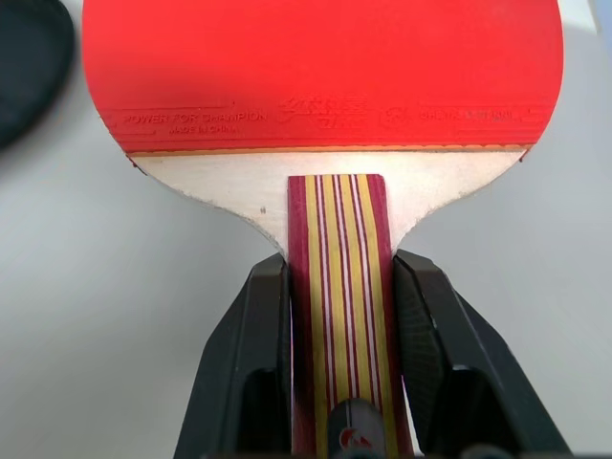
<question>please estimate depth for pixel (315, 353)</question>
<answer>About 7.8 cm.</answer>
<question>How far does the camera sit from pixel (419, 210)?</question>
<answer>About 9.9 cm.</answer>
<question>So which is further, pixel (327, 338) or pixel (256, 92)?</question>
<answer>Pixel (256, 92).</answer>
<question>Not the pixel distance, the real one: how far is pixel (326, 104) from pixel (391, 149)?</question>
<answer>About 2.2 cm.</answer>
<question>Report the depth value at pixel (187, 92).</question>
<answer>About 10.2 cm.</answer>
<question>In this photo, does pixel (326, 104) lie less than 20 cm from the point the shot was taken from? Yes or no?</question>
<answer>Yes.</answer>
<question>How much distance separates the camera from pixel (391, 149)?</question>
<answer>About 10.4 cm.</answer>
